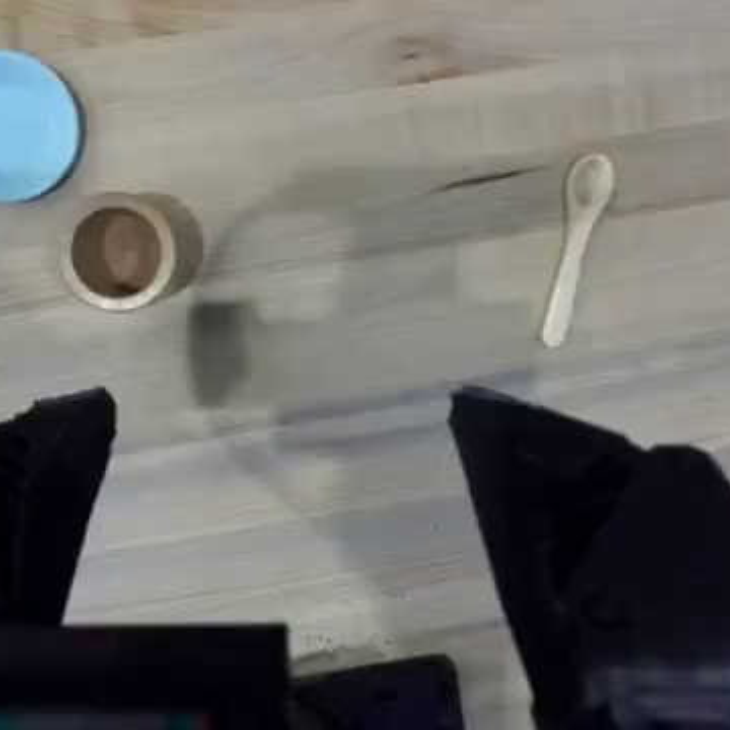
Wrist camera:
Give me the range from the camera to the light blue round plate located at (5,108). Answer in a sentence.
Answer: Looking through the camera, the light blue round plate located at (5,108) is about 15.8 in away.
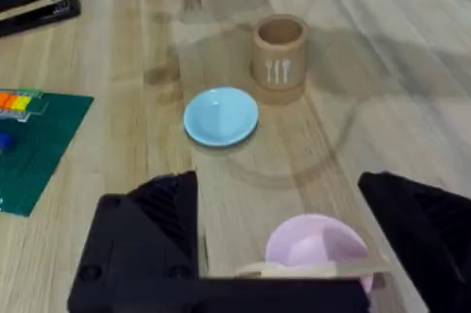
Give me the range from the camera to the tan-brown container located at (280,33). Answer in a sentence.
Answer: Looking through the camera, the tan-brown container located at (280,33) is about 15.3 in away.
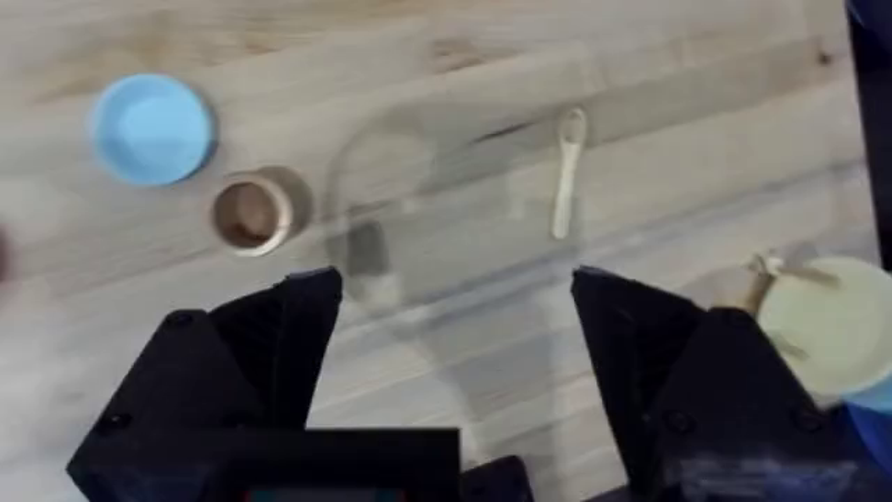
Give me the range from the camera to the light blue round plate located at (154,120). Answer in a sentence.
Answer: Looking through the camera, the light blue round plate located at (154,120) is about 14.7 in away.
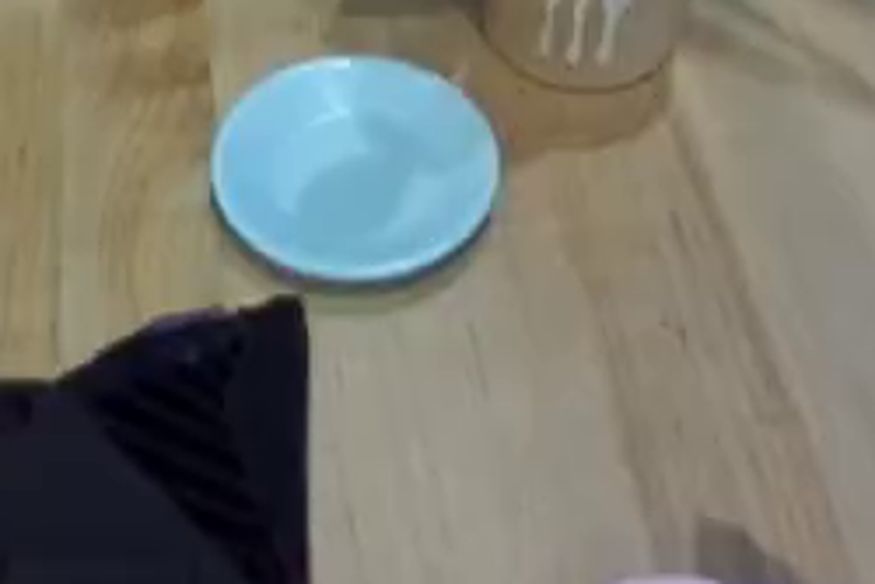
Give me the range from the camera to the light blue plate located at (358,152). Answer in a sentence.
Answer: Looking through the camera, the light blue plate located at (358,152) is about 14.3 in away.
